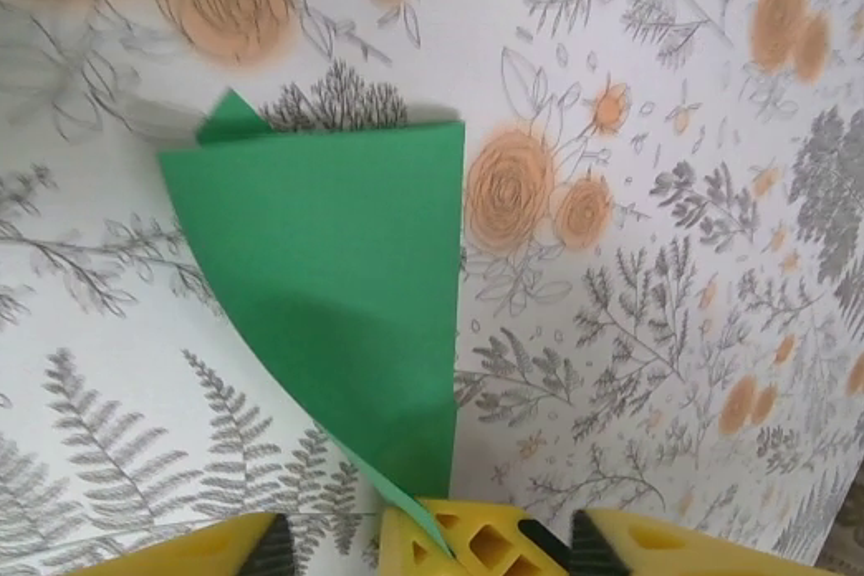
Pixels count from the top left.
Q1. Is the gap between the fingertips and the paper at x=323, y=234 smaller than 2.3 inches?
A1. No.

